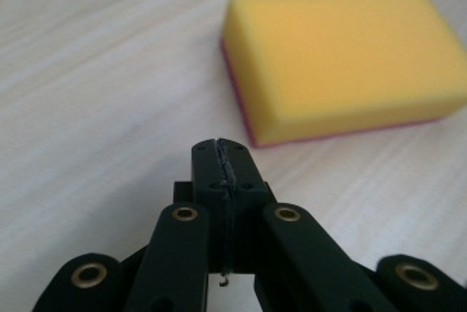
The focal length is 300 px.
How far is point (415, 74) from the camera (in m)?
0.135
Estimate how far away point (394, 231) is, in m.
0.138
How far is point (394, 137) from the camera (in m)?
0.157
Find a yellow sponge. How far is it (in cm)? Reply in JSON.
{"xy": [350, 62], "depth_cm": 13.3}
